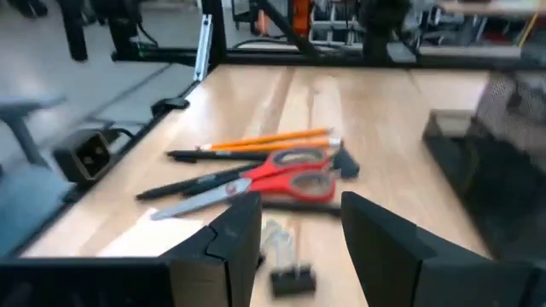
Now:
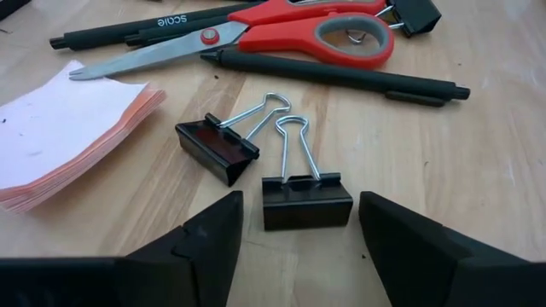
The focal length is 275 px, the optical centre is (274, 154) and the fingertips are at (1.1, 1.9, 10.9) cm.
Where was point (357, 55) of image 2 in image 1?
[315, 194]
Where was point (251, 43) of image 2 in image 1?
[254, 190]
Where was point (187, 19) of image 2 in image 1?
[215, 177]
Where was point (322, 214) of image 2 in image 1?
[302, 289]
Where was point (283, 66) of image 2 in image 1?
[275, 203]
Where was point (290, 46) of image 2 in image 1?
[278, 190]
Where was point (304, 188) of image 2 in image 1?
[292, 276]
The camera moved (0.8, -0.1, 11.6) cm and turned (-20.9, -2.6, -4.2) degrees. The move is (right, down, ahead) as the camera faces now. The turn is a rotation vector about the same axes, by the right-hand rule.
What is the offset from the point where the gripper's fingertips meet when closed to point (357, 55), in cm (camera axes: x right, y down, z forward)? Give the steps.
In image 1: (315, 194)
Lens distortion: small
Corrected for the turn = (315, 194) rotated by (20.9, 2.6, 4.2) degrees = (329, 96)
Disparity in y = 96 - 55 = 41 px
Pixels from centre = 96 - 154 = -58 px
Depth = (focal length * move down - pixels from centre * move ahead) / disparity = (275 * (-0.1) - (-58) * 11.6) / 41 = (-27.5 - (-672.8)) / 41 = 645.3 / 41 = 15.7 cm
Right of the camera = (x - centre x) * depth / focal length = (357 - 274) * 15.7 / 275 = 4.7 cm
Down from the camera = (y - centre y) * depth / focal length = (55 - 154) * 15.7 / 275 = -5.7 cm
From the fingertips = (right, down, depth) - fingertips = (4.7, -5.7, 15.7) - (1.1, 1.9, 10.9) = (3.6, -7.6, 4.8) cm
Would the fingertips close on that exact spot? no
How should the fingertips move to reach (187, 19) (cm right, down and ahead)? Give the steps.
In image 1: (215, 177)
Lens distortion: small
Corrected for the turn = (215, 177) rotated by (20.9, 2.6, 4.2) degrees = (228, 71)
Disparity in y = 71 - 19 = 52 px
Pixels from centre = 71 - 154 = -83 px
Depth = (focal length * move down - pixels from centre * move ahead) / disparity = (275 * (-0.1) - (-83) * 11.6) / 52 = (-27.5 - (-962.8)) / 52 = 935.3 / 52 = 18.0 cm
Right of the camera = (x - centre x) * depth / focal length = (187 - 274) * 18.0 / 275 = -5.7 cm
Down from the camera = (y - centre y) * depth / focal length = (19 - 154) * 18.0 / 275 = -8.8 cm
From the fingertips = (right, down, depth) - fingertips = (-5.7, -8.8, 18.0) - (1.1, 1.9, 10.9) = (-6.8, -10.7, 7.1) cm
Would the fingertips close on that exact spot? no
